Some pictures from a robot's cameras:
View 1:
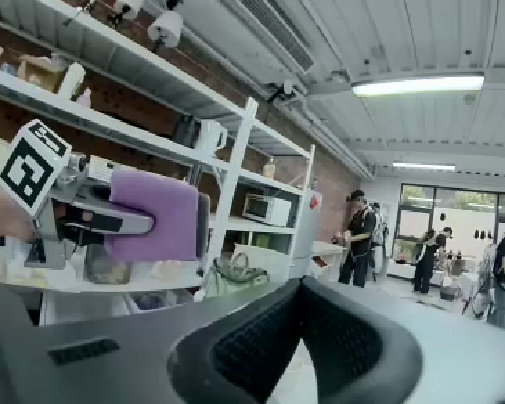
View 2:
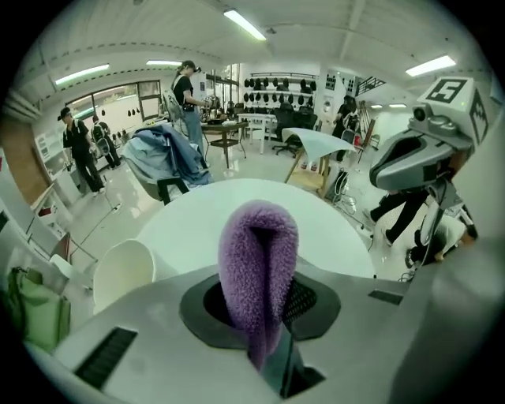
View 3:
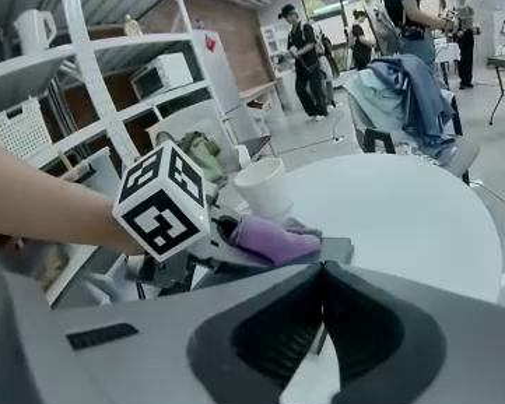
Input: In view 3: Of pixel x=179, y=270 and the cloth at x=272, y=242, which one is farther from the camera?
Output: cloth at x=272, y=242
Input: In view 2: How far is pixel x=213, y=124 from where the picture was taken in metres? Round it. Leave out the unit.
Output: 1.6
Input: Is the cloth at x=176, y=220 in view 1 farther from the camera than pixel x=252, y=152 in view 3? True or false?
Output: false
